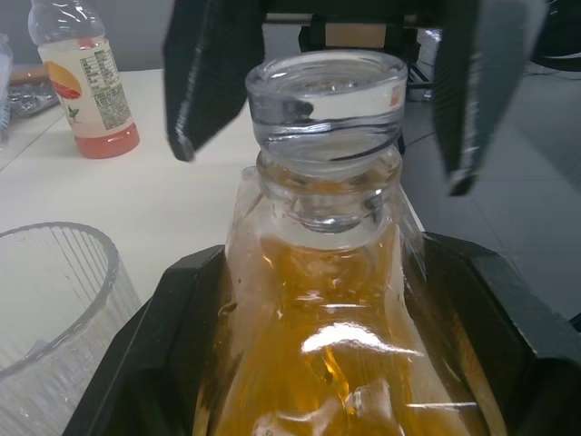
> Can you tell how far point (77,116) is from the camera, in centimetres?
35.1 cm
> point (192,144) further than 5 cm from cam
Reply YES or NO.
YES
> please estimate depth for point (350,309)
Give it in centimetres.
7.8 cm
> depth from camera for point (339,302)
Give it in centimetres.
7.9 cm
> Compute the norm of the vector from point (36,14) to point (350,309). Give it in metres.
0.385 m
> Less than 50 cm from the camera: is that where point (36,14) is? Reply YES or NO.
YES
